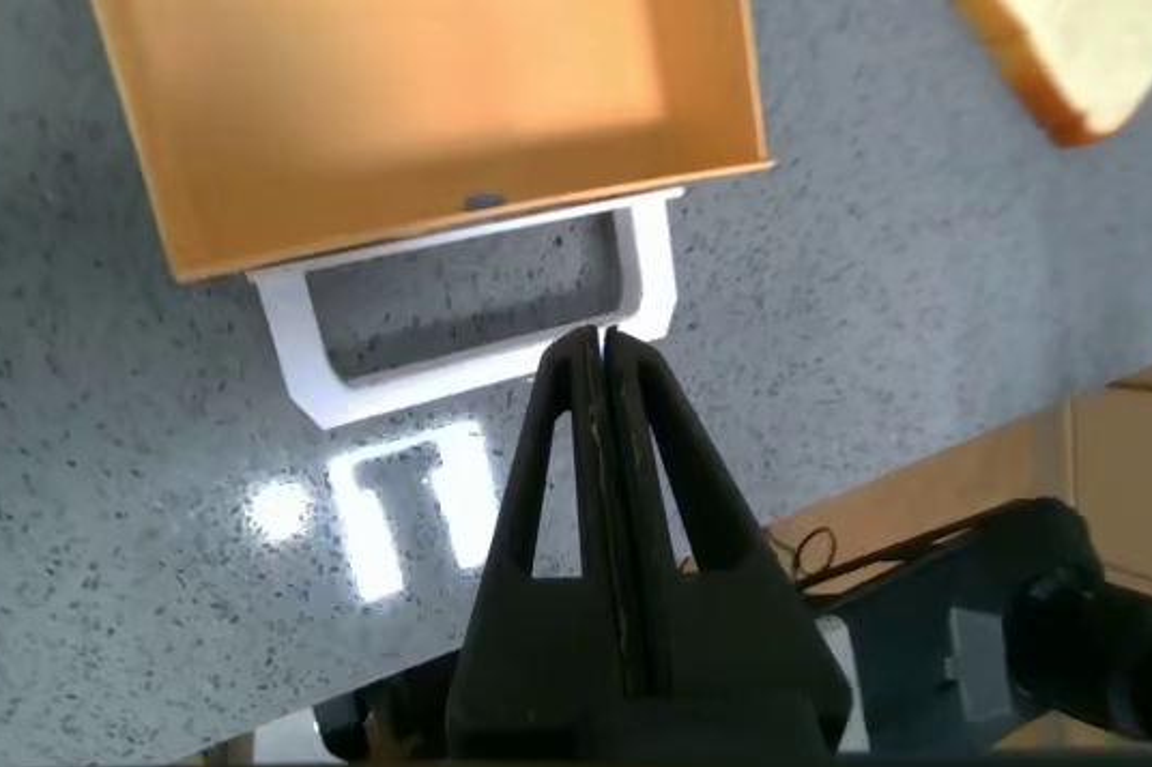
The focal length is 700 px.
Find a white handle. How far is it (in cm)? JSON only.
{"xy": [336, 400], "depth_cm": 22.7}
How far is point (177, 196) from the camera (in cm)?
20.7
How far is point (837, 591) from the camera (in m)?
0.431
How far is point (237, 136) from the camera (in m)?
0.233
